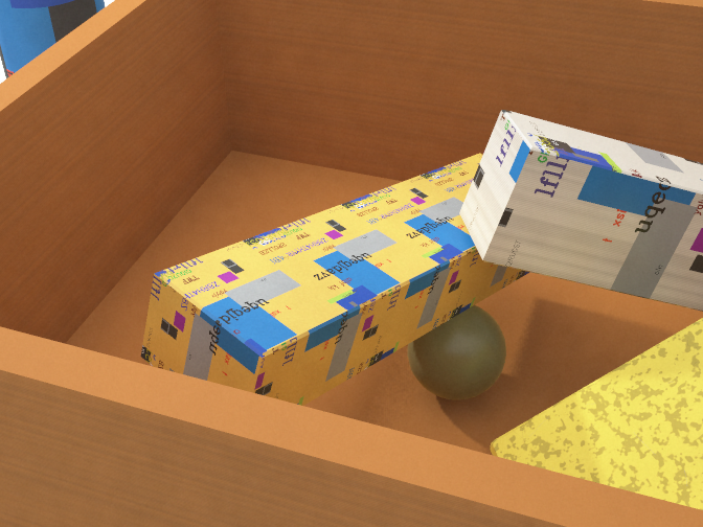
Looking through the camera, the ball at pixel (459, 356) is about 14.1 in away.
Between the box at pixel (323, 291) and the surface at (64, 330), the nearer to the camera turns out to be the box at pixel (323, 291).
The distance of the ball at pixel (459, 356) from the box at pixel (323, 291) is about 3.4 in.
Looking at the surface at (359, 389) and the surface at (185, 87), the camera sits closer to the surface at (359, 389).
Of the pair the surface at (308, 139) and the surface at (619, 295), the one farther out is the surface at (308, 139).
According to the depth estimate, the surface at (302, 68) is 19.3 in from the camera.
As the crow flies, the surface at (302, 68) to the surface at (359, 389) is 7.4 in.
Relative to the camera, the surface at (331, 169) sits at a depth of 20.5 in.
